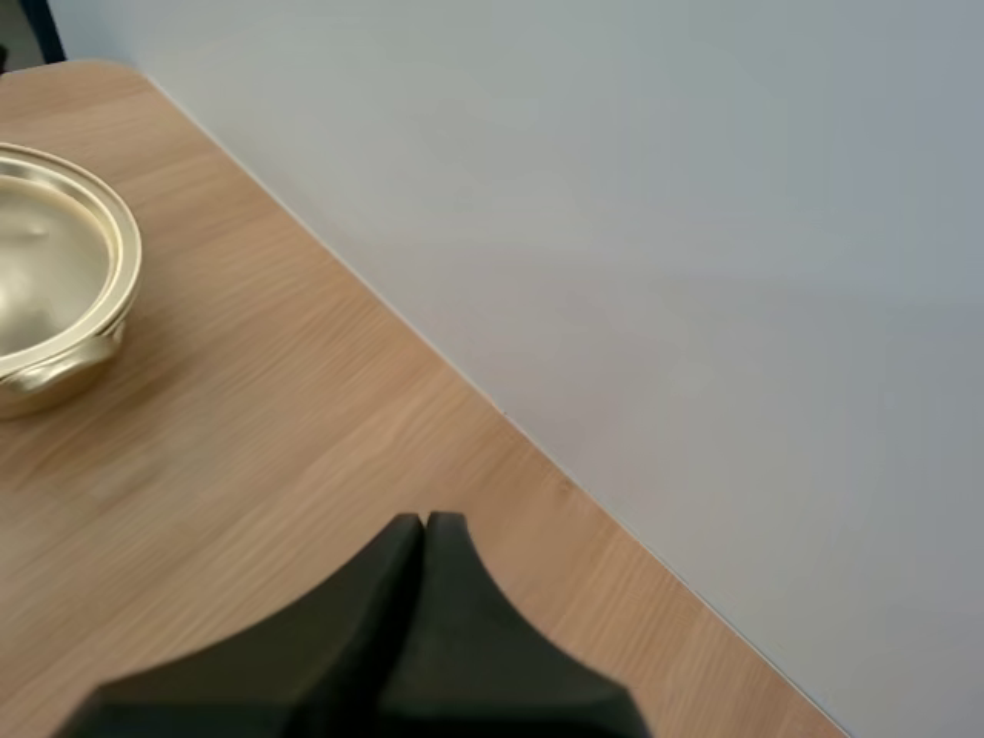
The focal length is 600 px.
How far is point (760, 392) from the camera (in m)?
0.306
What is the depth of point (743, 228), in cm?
26.3
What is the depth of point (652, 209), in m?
0.286
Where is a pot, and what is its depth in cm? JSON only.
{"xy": [54, 294], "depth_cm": 32.5}
